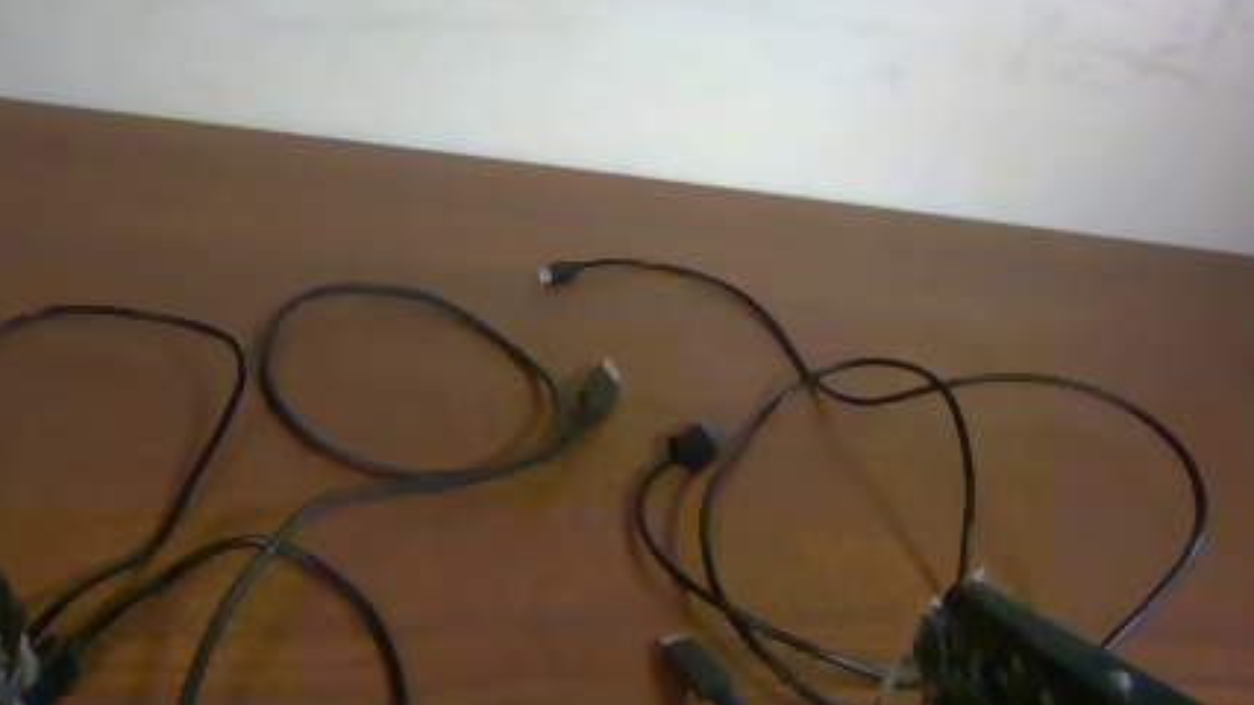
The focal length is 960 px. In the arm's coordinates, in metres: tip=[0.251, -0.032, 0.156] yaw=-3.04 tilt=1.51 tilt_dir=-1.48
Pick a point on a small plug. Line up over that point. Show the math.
Small plug: at (697, 668)
Spot straight below the gripper: below the picture
Offset right in the picture ≈ 0.097 m
Offset up in the picture ≈ 0.138 m
Picture right, in the arm's axes = (cos(yaw), sin(yaw)) = (cos(-3.04), sin(-3.04)) = (-0.995, -0.101)
Picture up, in the arm's axes = (-sin(yaw), cos(yaw)) = (0.101, -0.995)
Move = offset right × picture right + offset up × picture up = 0.097 × (-0.995, -0.101) + 0.138 × (0.101, -0.995) = (-0.083, -0.147) m
New position = tip + move = (0.251, -0.032) + (-0.083, -0.147) = (0.168, -0.179) m
Length of the move = √((-0.083)² + (-0.147)²) = 0.169 m
Lined up before the move (within 0.02 m)? 0.169 ≥ 0.02, so no
